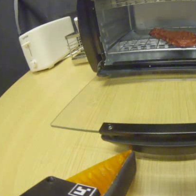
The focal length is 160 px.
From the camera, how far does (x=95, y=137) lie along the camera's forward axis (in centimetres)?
19.7

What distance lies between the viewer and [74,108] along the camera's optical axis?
265 millimetres

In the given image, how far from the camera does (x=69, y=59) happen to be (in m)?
0.525

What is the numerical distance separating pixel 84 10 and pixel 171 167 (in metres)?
0.289

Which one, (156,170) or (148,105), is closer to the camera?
(156,170)

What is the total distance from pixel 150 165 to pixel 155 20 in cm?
40.2

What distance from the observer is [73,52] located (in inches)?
20.54

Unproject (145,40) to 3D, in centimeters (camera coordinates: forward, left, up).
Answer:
(30.1, -9.3, 14.2)

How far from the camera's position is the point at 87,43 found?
271 mm

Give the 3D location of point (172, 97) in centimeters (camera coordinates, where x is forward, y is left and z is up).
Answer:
(20.3, -10.7, 0.1)

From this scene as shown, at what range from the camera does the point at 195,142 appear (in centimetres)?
10.2

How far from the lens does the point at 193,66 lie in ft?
0.710

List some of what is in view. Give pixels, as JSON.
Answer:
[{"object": "white toaster", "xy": [46, 44]}, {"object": "wire rack", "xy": [151, 44]}]

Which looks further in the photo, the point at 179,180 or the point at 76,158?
the point at 76,158

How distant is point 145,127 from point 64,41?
1.700 feet

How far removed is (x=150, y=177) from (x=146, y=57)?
0.225 m

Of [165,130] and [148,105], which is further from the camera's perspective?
[148,105]

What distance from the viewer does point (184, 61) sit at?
8.73 inches
